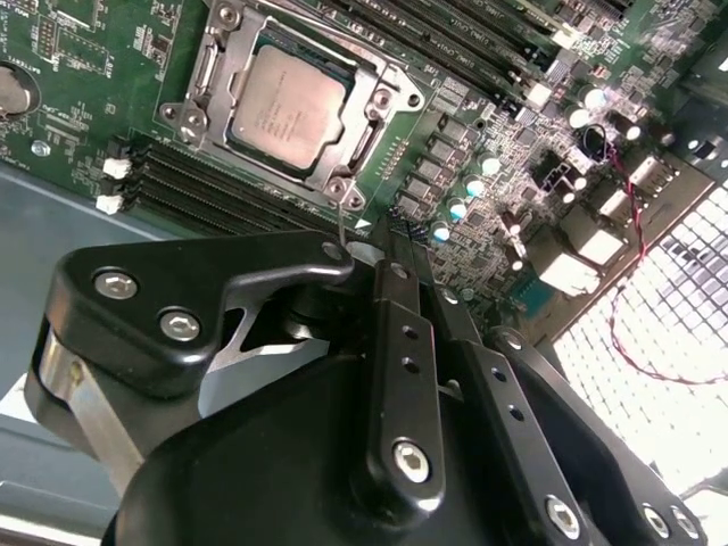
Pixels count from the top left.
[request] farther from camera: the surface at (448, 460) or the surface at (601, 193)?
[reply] The surface at (601, 193).
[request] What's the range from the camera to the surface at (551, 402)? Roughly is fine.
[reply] 99mm.
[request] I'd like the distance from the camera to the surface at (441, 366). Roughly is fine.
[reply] 102mm.
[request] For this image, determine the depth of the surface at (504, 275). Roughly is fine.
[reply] 248mm.
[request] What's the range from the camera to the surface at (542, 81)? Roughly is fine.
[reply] 174mm.
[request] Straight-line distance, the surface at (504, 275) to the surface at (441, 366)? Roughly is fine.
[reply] 159mm.
